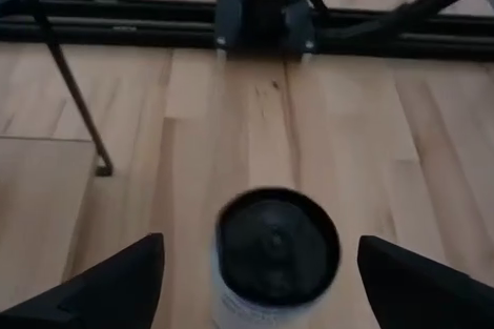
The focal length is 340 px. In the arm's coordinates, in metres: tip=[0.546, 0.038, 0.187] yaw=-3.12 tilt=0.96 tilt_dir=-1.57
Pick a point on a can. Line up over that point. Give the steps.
Can: pixel (274, 262)
Where the gripper would land: (261, 285)
Error right in the image ≈ 0.006 m
Error up in the image ≈ 0.010 m
Image right, in the arm's axes = (cos(yaw), sin(yaw)) = (cos(-3.12), sin(-3.12)) = (-1.000, -0.022)
Image up, in the arm's axes = (-sin(yaw), cos(yaw)) = (0.022, -1.000)
Move = error right * image right + error up * image up = 0.006 * (-1.000, -0.022) + 0.010 * (0.022, -1.000) = (-0.006, -0.010) m
Target = tip + move = (0.546, 0.038) + (-0.006, -0.010) = (0.540, 0.028) m
Distance to move = sqrt((-0.006)^2 + (-0.010)^2) = 0.012 m
Lined up before the move (within 0.02 m)? 0.012 < 0.02, so yes
